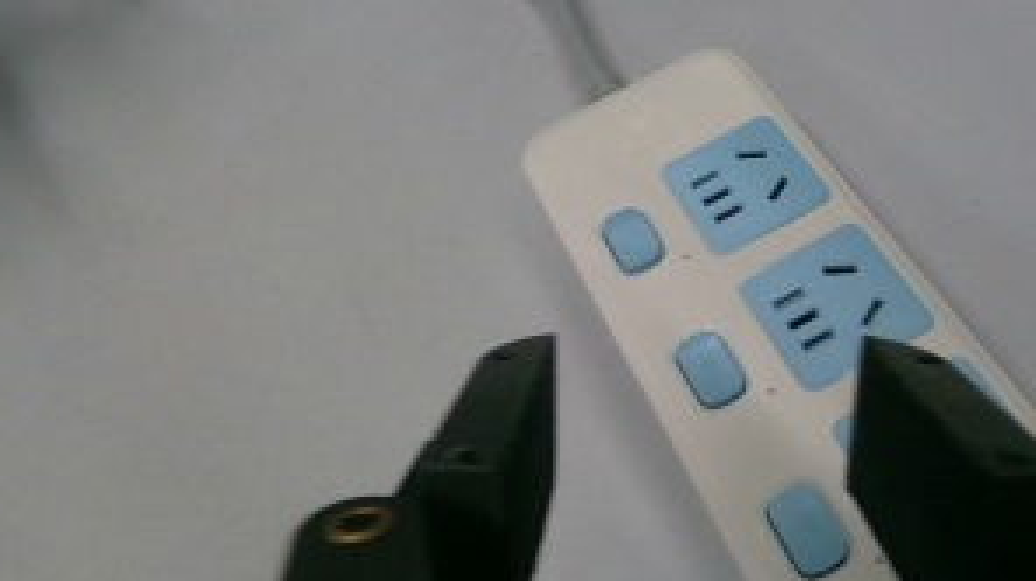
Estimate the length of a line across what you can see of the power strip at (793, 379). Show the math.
Actual size ~ 7.0 cm
Endpoints: (687, 466), (920, 276)
Size in pixels = sqrt((920 - 687)**2 + (466 - 276)**2) = 301 px
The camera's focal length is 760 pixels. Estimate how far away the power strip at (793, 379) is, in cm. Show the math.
Distance = focal length * actual size / size in pixels = 760 * 7.0 / 301 = 17.7 cm
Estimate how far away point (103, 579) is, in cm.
21.7
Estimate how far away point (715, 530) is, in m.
0.188
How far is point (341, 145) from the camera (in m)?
0.273
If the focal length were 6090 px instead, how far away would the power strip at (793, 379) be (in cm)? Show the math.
Distance = focal length * actual size / size in pixels = 6090 * 7.0 / 301 = 141.6 cm
